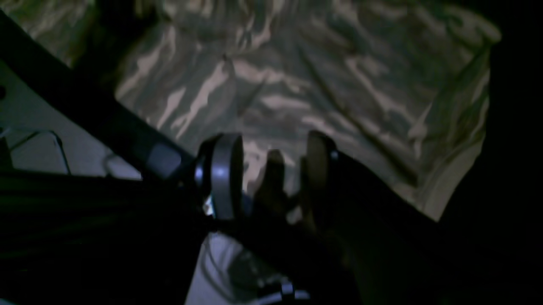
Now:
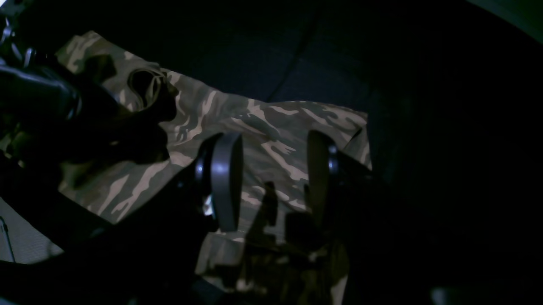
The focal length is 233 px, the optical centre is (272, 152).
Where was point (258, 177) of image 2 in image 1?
[341, 101]
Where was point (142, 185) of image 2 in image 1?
[200, 100]
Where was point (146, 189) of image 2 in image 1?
[204, 105]
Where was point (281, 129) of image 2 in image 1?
[377, 40]
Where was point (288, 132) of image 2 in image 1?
[387, 44]
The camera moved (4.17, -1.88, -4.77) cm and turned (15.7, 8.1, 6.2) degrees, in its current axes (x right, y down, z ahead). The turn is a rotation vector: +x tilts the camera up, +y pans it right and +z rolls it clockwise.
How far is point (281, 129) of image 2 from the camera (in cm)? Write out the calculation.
Match in image 1: (377, 40)
Lens distortion: small
With the camera's turn undone = (377, 40) rotated by (-15.7, -8.1, -6.2) degrees = (325, 107)
Disparity in x = 325 − 281 = 44 px
Pixels from centre = 325 − 272 = 53 px
Depth = (focal length × move right − pixels from centre × move ahead) / disparity = (233 × 4.17 − 53 × (-4.77)) / 44 = (971.61 − (-252.81)) / 44 = 1224.42 / 44 = 27.8 cm
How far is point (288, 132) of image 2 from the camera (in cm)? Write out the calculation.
Match in image 1: (387, 44)
Lens distortion: small
With the camera's turn undone = (387, 44) rotated by (-15.7, -8.1, -6.2) degrees = (333, 109)
Disparity in x = 333 − 288 = 45 px
Pixels from centre = 333 − 272 = 61 px
Depth = (focal length × move right − pixels from centre × move ahead) / disparity = (233 × 4.17 − 61 × (-4.77)) / 45 = (971.61 − (-290.97)) / 45 = 1262.58 / 45 = 28.1 cm
